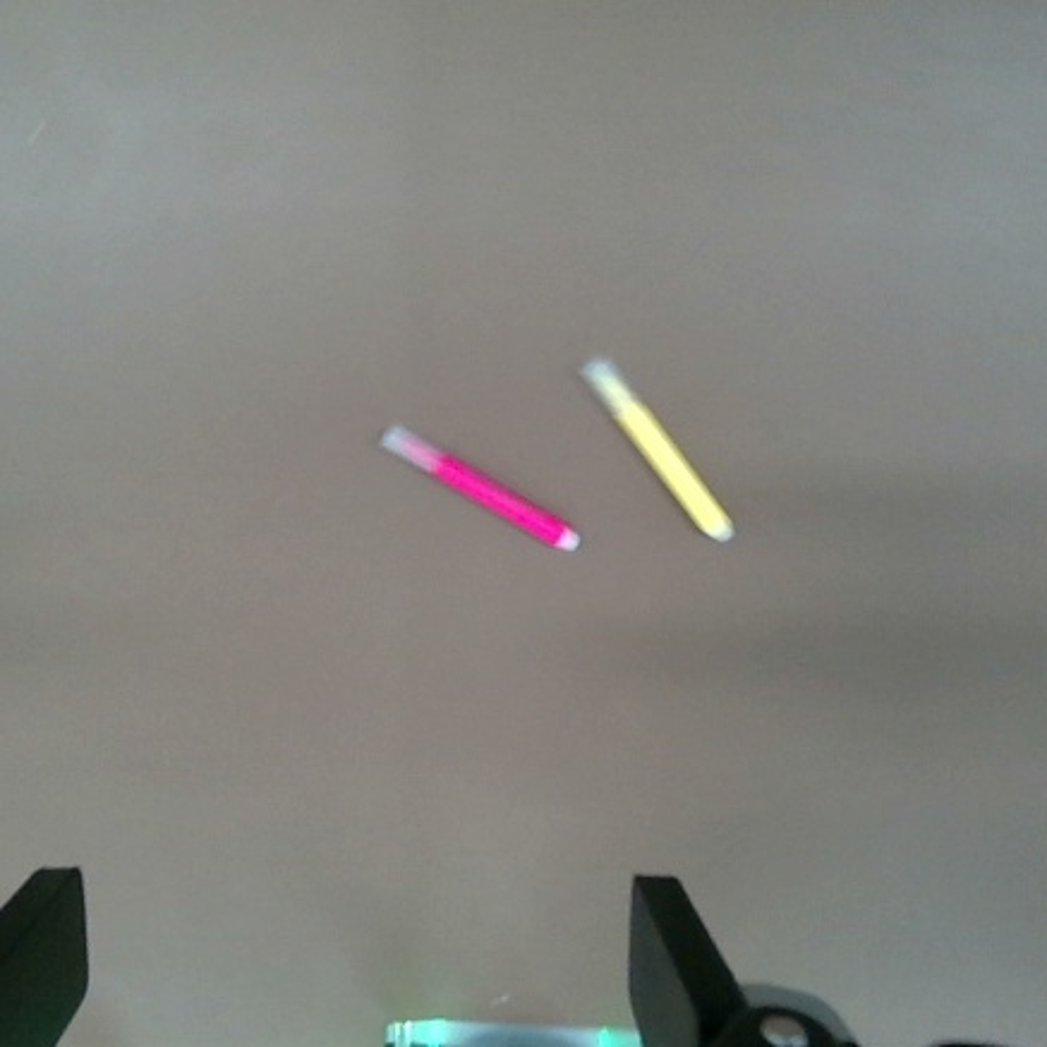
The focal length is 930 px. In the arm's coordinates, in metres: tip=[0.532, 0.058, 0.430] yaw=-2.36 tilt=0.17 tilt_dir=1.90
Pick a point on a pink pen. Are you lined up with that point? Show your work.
Pink pen: pixel (403, 442)
Where the gripper would land: (454, 472)
Error right in the image ≈ -0.031 m
Error up in the image ≈ 0.018 m
Image right, in the arm's axes = (cos(yaw), sin(yaw)) = (cos(-2.36), sin(-2.36)) = (-0.710, -0.704)
Image up, in the arm's axes = (-sin(yaw), cos(yaw)) = (0.704, -0.710)
Move = error right × image right + error up × image up = -0.031 × (-0.710, -0.704) + 0.018 × (0.704, -0.710) = (0.035, 0.009) m
New position = tip + move = (0.532, 0.058) + (0.035, 0.009) = (0.567, 0.067) m
Distance to move = √(0.035² + 0.009²) = 0.036 m
Lined up (within 0.02 m)? 0.036 ≥ 0.02, so no
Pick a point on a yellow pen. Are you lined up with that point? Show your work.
Yellow pen: pixel (643, 430)
Where the gripper would land: (454, 472)
Error right in the image ≈ 0.113 m
Error up in the image ≈ 0.026 m
Image right, in the arm's axes = (cos(yaw), sin(yaw)) = (cos(-2.36), sin(-2.36)) = (-0.710, -0.704)
Image up, in the arm's axes = (-sin(yaw), cos(yaw)) = (0.704, -0.710)
Move = error right × image right + error up × image up = 0.113 × (-0.710, -0.704) + 0.026 × (0.704, -0.710) = (-0.062, -0.098) m
New position = tip + move = (0.532, 0.058) + (-0.062, -0.098) = (0.470, -0.040) m
Distance to move = √((-0.062)² + (-0.098)²) = 0.116 m
Lined up (within 0.02 m)? 0.116 ≥ 0.02, so no
